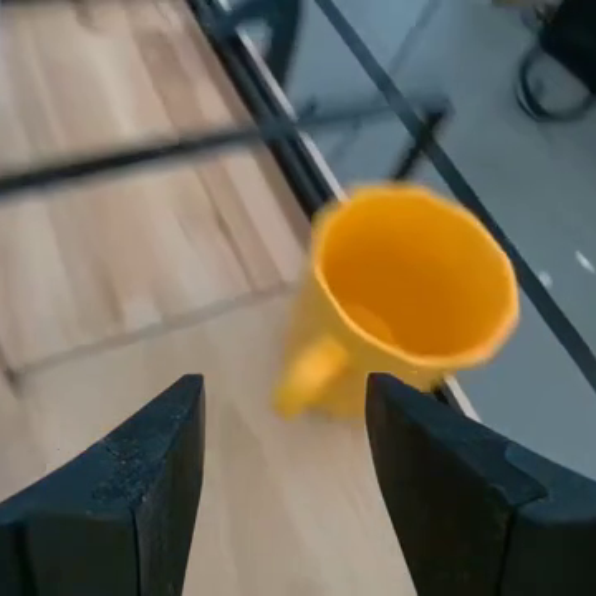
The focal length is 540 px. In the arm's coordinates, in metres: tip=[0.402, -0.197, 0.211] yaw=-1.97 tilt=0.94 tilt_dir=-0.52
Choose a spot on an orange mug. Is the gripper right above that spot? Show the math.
Orange mug: at (408, 298)
Going straight down, the gripper lands at: (209, 533)
Offset right in the image ≈ 0.091 m
Offset up in the image ≈ 0.101 m
Image right, in the arm's axes = (cos(yaw), sin(yaw)) = (cos(-1.97), sin(-1.97)) = (-0.389, -0.921)
Image up, in the arm's axes = (-sin(yaw), cos(yaw)) = (0.921, -0.389)
Move = offset right × image right + offset up × image up = 0.091 × (-0.389, -0.921) + 0.101 × (0.921, -0.389) = (0.058, -0.123) m
Goal = tip + move = (0.402, -0.197) + (0.058, -0.123) = (0.460, -0.320) m
Length of the move = √(0.058² + (-0.123)²) = 0.136 m
Lined up (within 0.02 m)? 0.136 ≥ 0.02, so no
